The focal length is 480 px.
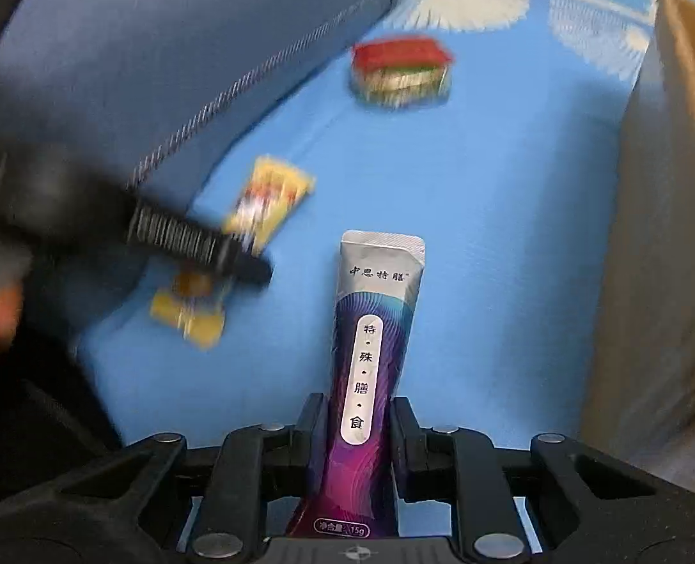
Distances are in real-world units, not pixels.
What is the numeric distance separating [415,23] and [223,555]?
561mm

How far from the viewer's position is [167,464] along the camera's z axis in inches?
3.12

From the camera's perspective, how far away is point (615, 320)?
20.0 cm

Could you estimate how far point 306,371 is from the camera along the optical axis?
22.5cm

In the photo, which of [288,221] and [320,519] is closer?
[320,519]

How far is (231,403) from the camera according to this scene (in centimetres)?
21.6

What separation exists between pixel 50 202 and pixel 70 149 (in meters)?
0.124

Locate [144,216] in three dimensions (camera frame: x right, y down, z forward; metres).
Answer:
(-0.069, -0.022, 0.151)

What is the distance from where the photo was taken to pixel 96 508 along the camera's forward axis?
0.060 meters

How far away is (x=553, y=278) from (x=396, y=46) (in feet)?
0.806

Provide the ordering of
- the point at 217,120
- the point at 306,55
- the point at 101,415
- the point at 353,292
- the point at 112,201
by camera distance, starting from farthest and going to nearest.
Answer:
the point at 306,55 → the point at 217,120 → the point at 101,415 → the point at 353,292 → the point at 112,201

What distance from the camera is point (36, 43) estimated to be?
0.187 metres

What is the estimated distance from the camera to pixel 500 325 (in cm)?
23.6

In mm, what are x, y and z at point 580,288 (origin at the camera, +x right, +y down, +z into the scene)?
(132, 3, 248)

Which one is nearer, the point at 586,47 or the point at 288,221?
the point at 288,221

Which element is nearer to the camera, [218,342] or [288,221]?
[218,342]

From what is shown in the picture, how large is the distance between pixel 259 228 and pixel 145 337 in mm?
86

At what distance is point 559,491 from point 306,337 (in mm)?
177

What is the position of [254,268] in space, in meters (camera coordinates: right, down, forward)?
(-0.042, -0.006, 0.213)

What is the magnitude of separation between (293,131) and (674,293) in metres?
0.297

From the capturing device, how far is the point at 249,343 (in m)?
0.237

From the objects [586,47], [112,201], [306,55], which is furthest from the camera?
[586,47]

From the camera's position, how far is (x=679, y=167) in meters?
0.155
